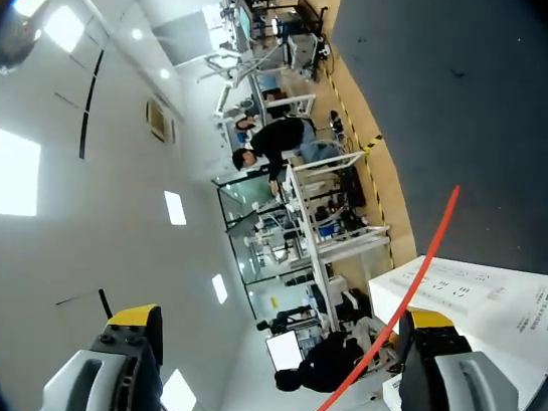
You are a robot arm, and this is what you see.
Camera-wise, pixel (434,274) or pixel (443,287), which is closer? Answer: Pixel (443,287)
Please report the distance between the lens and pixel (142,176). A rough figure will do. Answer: Approx. 2.66 m
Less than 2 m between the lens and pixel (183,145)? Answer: No
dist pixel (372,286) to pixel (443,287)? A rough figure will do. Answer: Approx. 0.12 m
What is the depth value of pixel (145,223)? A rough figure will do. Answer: Approx. 2.49 m
